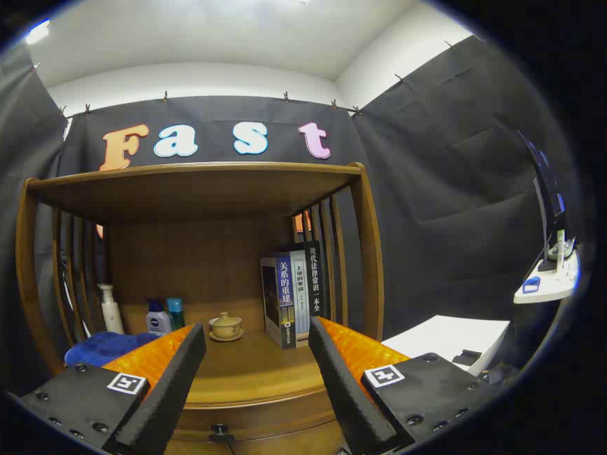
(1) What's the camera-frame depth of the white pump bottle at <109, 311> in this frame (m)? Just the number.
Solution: 0.336
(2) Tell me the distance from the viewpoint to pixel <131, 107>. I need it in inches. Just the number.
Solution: 31.4
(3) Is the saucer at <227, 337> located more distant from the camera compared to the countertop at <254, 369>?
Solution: Yes.
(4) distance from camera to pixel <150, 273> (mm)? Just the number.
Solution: 469
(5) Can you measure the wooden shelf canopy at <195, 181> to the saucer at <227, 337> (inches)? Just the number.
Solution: 15.9
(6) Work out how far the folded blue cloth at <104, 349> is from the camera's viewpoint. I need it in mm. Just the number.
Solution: 219
